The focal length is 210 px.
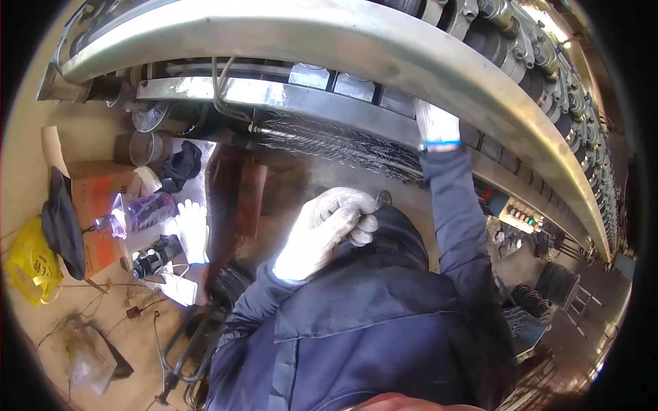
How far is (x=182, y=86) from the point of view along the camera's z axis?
0.312 meters

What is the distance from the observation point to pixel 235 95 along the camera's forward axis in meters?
0.323

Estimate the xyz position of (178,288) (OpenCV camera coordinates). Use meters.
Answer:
(-0.601, 0.348, 0.697)

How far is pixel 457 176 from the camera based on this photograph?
240mm

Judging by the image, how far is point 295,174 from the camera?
1.343 meters

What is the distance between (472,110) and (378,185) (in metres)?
1.257

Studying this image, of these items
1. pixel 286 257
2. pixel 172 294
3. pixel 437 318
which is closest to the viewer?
pixel 437 318

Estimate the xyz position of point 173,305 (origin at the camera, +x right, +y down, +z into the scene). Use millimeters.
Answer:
(-1215, 828, 1286)

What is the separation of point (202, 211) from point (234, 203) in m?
0.398

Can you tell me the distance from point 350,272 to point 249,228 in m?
0.788

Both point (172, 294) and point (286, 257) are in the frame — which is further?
point (172, 294)

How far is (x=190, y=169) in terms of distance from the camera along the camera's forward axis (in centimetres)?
59.9

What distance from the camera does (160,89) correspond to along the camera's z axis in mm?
310

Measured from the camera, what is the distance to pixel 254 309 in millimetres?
320

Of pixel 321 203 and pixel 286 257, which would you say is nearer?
pixel 321 203

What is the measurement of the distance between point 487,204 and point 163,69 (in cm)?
111.8

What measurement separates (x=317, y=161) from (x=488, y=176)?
1.068 m

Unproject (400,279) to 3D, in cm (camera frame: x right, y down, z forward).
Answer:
(10.9, 9.9, 25.9)

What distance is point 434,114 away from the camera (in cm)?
21.9

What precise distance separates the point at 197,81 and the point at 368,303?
0.479m

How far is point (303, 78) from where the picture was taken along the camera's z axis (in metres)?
0.307

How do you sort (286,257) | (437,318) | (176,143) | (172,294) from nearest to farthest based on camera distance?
(437,318) < (286,257) < (176,143) < (172,294)
